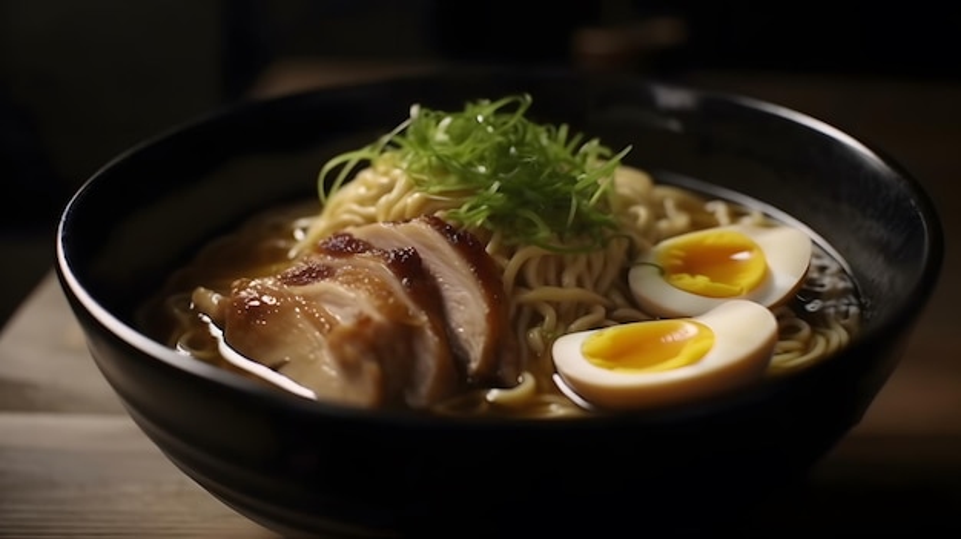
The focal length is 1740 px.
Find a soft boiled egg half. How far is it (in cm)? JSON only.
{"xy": [668, 358], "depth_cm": 41.1}
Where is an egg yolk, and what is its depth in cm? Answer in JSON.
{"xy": [648, 346], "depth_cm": 41.7}
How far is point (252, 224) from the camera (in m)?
0.515
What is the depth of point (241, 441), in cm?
34.8
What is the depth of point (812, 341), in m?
0.448
